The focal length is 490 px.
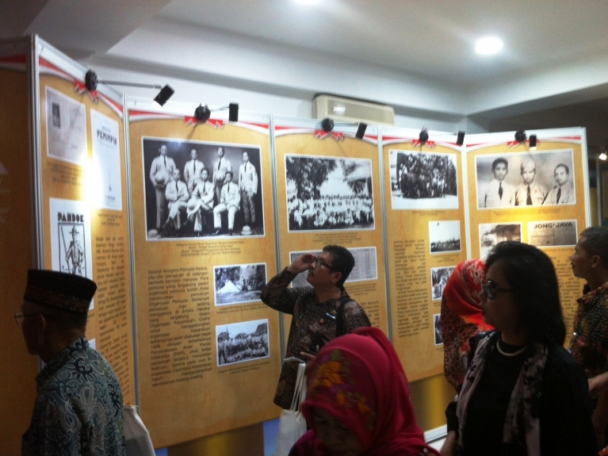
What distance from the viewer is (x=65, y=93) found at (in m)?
2.35

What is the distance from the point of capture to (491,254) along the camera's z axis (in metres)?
1.73

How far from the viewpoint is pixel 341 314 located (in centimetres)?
290

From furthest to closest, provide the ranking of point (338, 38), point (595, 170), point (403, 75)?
point (595, 170)
point (403, 75)
point (338, 38)

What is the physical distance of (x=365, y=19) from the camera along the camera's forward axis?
3942 millimetres

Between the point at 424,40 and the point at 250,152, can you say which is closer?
the point at 250,152

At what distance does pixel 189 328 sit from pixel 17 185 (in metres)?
1.53

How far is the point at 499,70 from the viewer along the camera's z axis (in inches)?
215

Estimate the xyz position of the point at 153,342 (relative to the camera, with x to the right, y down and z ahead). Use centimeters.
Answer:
(-98, 75, 317)

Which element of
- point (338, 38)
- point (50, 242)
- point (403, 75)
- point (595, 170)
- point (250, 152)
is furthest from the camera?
point (595, 170)

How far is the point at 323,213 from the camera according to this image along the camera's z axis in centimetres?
402

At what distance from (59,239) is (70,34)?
1.42 meters

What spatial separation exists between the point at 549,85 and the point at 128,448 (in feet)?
17.3

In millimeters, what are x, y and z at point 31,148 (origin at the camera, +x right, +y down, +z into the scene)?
(-1171, -340, 2097)

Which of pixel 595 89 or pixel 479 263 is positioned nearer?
pixel 479 263

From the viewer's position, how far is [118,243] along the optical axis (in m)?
2.89

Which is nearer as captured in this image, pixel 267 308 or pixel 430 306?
pixel 267 308

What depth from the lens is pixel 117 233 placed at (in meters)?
2.87

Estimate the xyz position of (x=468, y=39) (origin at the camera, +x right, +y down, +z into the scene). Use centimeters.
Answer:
(151, -173, 447)

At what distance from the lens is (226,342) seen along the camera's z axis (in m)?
3.44

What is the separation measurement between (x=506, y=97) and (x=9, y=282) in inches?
208

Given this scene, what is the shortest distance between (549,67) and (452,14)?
6.45ft

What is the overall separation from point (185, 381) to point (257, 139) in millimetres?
1797
